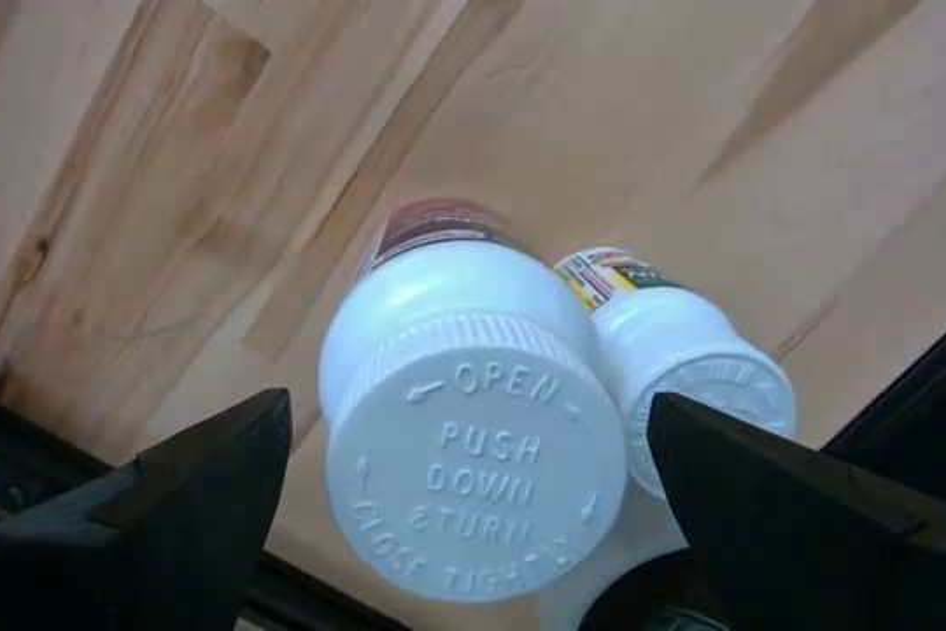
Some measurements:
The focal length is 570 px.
(1) Suppose the image is mirrored so that its left and right trade places. Is the smaller white bottle near (x=682, y=358) then on the left or right side?
Solution: left
(2) Viewing the camera frame through a mirror by mistake, on which side of the gripper would the smaller white bottle near (x=682, y=358) seem to be, right or left?
Solution: left
